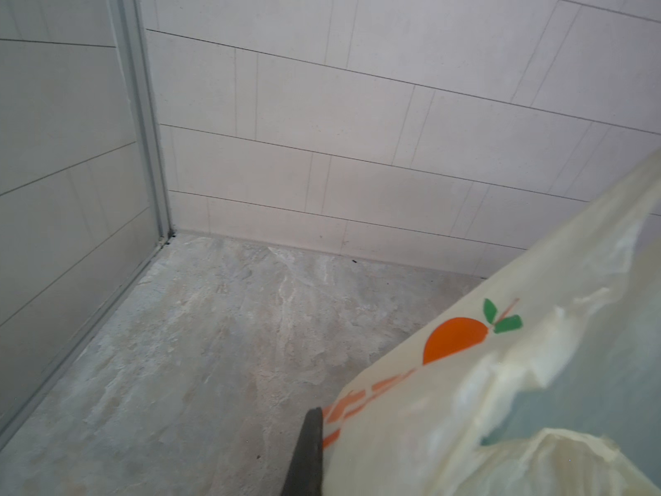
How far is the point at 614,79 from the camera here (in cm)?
46.3

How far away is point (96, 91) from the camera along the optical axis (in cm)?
37.2

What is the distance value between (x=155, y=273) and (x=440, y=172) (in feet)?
1.79

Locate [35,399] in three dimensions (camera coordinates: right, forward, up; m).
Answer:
(-0.330, 0.292, -0.158)

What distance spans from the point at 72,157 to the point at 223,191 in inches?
9.79

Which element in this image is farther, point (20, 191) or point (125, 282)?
point (125, 282)

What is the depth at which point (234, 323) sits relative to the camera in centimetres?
40.2

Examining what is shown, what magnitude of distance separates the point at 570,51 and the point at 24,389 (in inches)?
34.11

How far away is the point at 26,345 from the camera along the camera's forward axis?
306mm

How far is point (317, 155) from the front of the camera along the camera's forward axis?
1.763 ft

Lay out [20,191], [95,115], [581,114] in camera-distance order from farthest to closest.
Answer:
1. [581,114]
2. [95,115]
3. [20,191]

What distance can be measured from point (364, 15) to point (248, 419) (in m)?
0.54

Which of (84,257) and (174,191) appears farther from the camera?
(174,191)

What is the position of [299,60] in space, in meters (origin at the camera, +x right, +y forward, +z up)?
(-0.052, 0.457, 0.285)

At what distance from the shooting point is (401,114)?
0.50 m

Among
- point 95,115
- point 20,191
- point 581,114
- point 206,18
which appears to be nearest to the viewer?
point 20,191

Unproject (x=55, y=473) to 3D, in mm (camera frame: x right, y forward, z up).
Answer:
(-251, 237, -192)

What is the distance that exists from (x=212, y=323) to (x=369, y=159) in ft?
1.27

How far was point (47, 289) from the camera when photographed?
1.058 feet

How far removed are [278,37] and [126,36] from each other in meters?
0.22

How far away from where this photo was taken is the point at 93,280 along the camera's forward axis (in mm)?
395

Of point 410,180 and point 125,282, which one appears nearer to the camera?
point 125,282

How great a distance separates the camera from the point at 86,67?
1.161 ft
